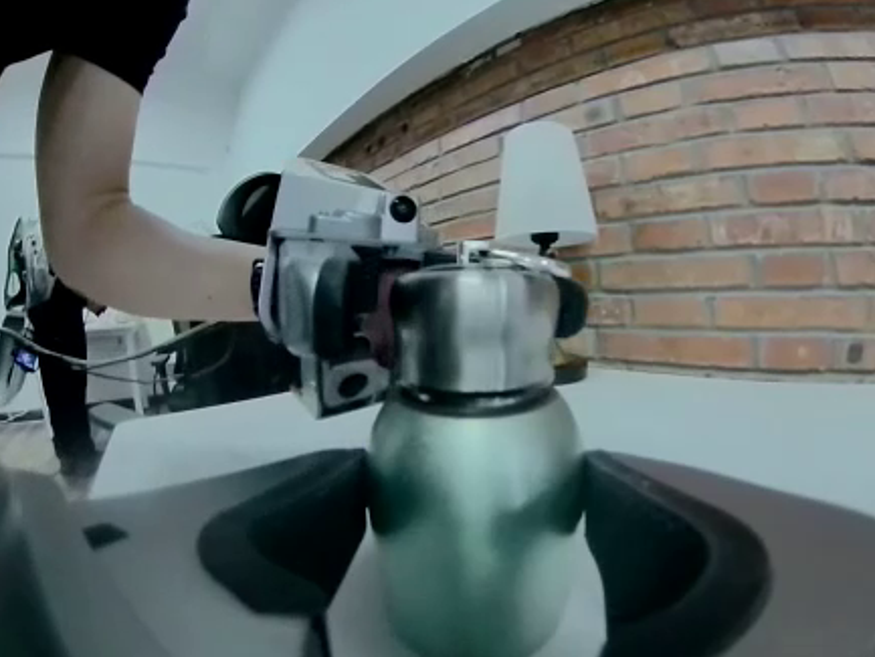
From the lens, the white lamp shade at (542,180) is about 402 millimetres away.
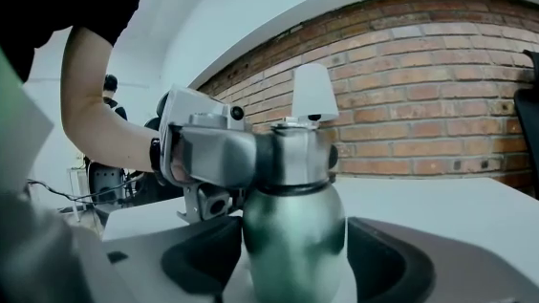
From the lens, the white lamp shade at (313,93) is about 415 millimetres away.
